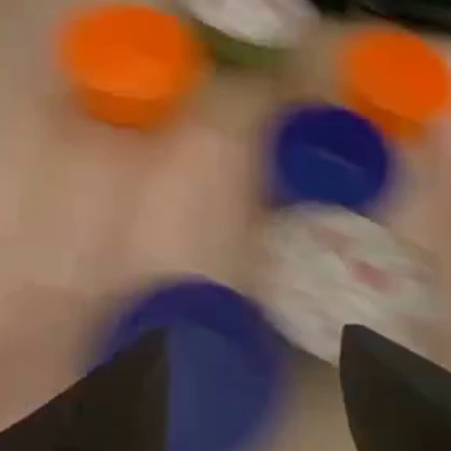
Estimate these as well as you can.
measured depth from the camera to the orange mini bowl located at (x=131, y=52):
18.9 in
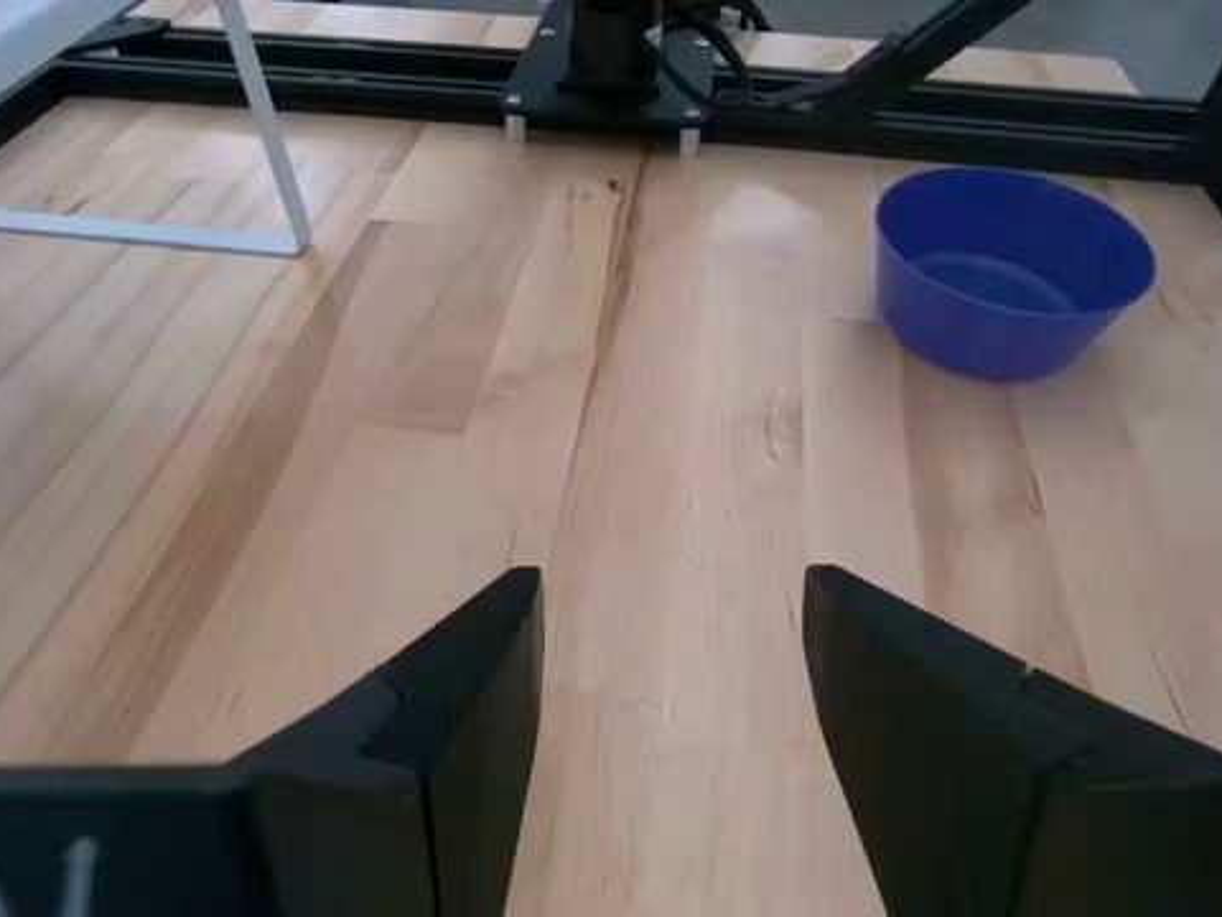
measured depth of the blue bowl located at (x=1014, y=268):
16.3 in
